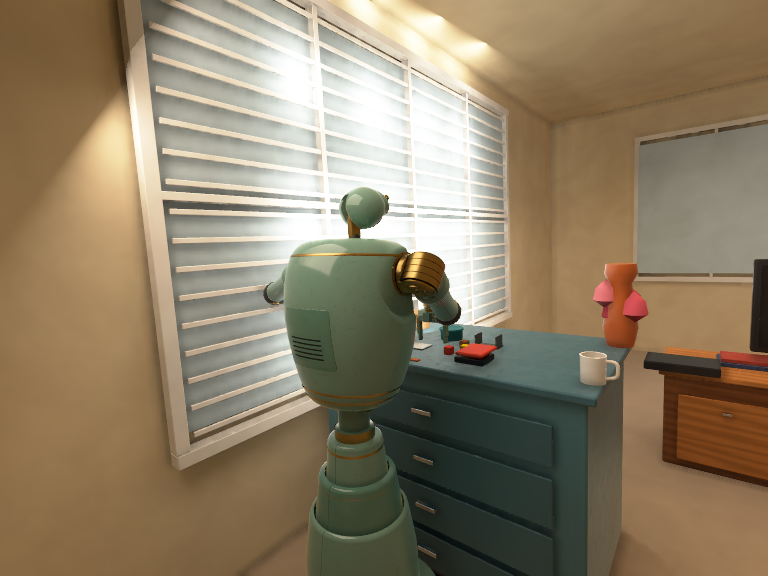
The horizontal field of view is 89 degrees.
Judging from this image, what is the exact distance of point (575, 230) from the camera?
4.74m

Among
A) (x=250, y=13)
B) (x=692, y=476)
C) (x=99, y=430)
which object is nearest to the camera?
(x=99, y=430)

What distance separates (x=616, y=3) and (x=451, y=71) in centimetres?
105.3

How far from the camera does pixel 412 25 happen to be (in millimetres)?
2455

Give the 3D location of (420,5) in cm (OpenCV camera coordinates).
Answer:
(20.9, -162.1, 225.3)

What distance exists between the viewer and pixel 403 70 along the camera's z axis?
2.38 m

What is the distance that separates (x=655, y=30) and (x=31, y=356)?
3.79 m

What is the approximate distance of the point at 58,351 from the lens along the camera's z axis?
116.5 cm

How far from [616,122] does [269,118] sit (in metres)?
4.24

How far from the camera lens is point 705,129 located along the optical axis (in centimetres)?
386.3

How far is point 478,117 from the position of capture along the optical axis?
3.18 metres

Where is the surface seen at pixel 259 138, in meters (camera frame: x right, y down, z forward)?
(-0.506, -0.608, 1.596)

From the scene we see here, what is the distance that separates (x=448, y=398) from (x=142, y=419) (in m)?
1.08

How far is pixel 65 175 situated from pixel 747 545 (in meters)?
2.91

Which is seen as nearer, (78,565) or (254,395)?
(78,565)

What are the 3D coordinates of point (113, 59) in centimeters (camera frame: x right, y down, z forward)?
(-86.3, -72.9, 125.2)

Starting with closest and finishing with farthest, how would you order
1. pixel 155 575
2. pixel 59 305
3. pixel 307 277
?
pixel 307 277 → pixel 59 305 → pixel 155 575

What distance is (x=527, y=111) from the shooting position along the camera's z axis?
414.4 centimetres

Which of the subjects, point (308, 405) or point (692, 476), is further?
point (692, 476)

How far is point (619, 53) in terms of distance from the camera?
2989 mm

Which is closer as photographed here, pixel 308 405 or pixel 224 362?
pixel 224 362

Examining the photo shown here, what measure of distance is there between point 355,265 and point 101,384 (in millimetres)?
939

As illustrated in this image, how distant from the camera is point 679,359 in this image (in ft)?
7.34
